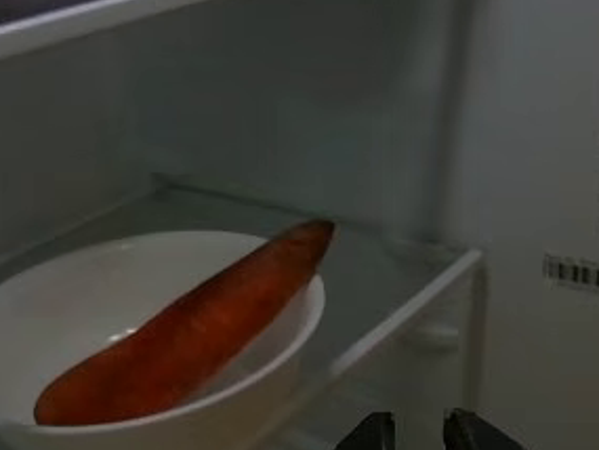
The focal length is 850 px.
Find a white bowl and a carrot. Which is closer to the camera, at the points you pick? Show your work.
White bowl: at (53, 316), depth ≈ 37.3 cm
Carrot: at (190, 322), depth ≈ 33.1 cm
Depths: 33.1 < 37.3
Closer to the camera: carrot
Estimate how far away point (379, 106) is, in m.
0.465
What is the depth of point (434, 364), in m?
0.523
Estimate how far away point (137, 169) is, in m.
0.582
